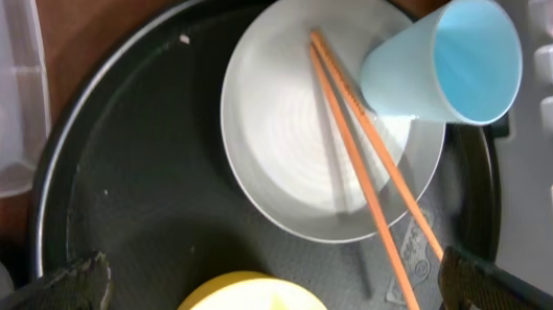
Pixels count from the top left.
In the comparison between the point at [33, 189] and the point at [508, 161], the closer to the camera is the point at [33, 189].
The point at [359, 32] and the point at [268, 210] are sixteen centimetres apart.
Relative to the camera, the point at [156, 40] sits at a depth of twenty-two centimetres.
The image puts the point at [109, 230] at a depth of twenty-two centimetres.
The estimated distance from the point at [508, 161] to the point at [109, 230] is thirty-three centimetres.
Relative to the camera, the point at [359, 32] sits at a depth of twenty-seven centimetres.
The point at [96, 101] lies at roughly twenty-one centimetres from the camera.
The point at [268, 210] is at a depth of twenty-four centimetres.
